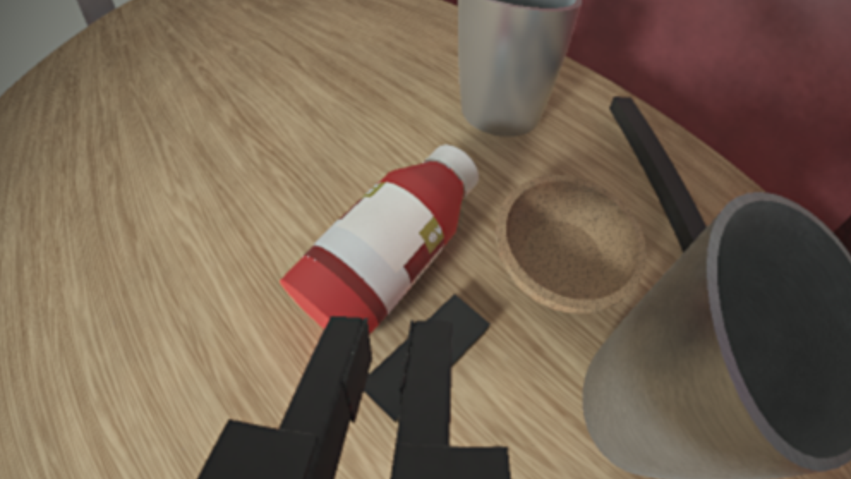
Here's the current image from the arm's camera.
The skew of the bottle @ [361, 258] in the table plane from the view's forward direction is 38 deg.
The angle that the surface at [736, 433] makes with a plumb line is 0 deg.
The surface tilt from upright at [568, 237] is 90 deg.
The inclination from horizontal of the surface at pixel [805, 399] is 89 deg.
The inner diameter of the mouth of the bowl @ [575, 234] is 3 in.
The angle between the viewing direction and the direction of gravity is 33 deg.
